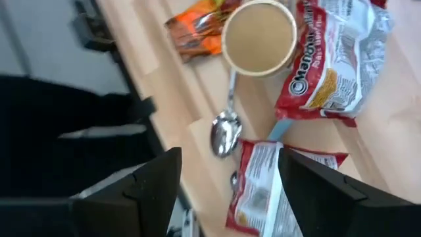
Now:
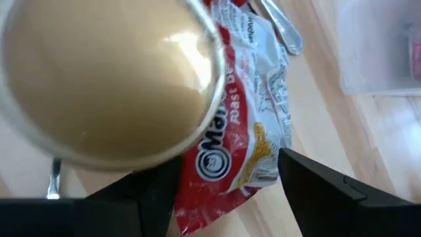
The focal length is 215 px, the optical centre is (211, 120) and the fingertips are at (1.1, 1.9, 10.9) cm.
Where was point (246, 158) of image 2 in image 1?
[317, 87]
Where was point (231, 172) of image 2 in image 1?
[306, 93]
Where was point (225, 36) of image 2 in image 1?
[323, 14]
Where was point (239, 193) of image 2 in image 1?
[317, 112]
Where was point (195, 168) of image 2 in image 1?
[288, 88]
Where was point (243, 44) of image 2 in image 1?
[335, 18]
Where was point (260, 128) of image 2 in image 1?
[330, 71]
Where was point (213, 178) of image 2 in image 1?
[296, 94]
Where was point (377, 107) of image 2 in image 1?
out of view
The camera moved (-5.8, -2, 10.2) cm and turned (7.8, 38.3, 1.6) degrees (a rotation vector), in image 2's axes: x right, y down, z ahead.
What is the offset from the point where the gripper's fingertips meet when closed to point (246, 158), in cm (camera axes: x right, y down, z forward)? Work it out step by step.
In image 1: (317, 87)
Lens distortion: small
Corrected for the turn = (317, 87) rotated by (-7.8, -38.3, -1.6) degrees = (164, 118)
Shift in x = 164 − 246 = -82 px
Pixels from centre = 164 − 211 = -47 px
Depth = (focal length × move right − pixels from centre × move ahead) ÷ shift = (215 × (-5.8) − (-47) × 10.2) ÷ (-82) = (-1247 − (-479.4)) ÷ (-82) = -767.6 ÷ (-82) = 9.4 cm
Right of the camera = (x − centre x) × depth ÷ focal length = (246 − 211) × 9.4 ÷ 215 = 1.5 cm
Down from the camera = (y − centre y) × depth ÷ focal length = (158 − 120) × 9.4 ÷ 215 = 1.7 cm
Offset = (right, down, depth) − fingertips = (1.5, 1.7, 9.4) − (1.1, 1.9, 10.9) = (0.4, -0.2, -1.5) cm
Is that point where the fingertips would close? yes
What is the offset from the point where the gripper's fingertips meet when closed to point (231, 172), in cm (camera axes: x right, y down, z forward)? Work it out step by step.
In image 1: (306, 93)
Lens distortion: small
Corrected for the turn = (306, 93) rotated by (-7.8, -38.3, -1.6) degrees = (155, 124)
Shift in x = 155 − 231 = -76 px
Pixels from centre = 155 − 211 = -56 px
Depth = (focal length × move right − pixels from centre × move ahead) ÷ shift = (215 × (-5.8) − (-56) × 10.2) ÷ (-76) = (-1247 − (-571.2)) ÷ (-76) = -675.8 ÷ (-76) = 8.9 cm
Right of the camera = (x − centre x) × depth ÷ focal length = (231 − 211) × 8.9 ÷ 215 = 0.8 cm
Down from the camera = (y − centre y) × depth ÷ focal length = (172 − 120) × 8.9 ÷ 215 = 2.2 cm
Offset = (right, down, depth) − fingertips = (0.8, 2.2, 8.9) − (1.1, 1.9, 10.9) = (-0.3, 0.3, -2.0) cm
Is that point where the fingertips would close? yes
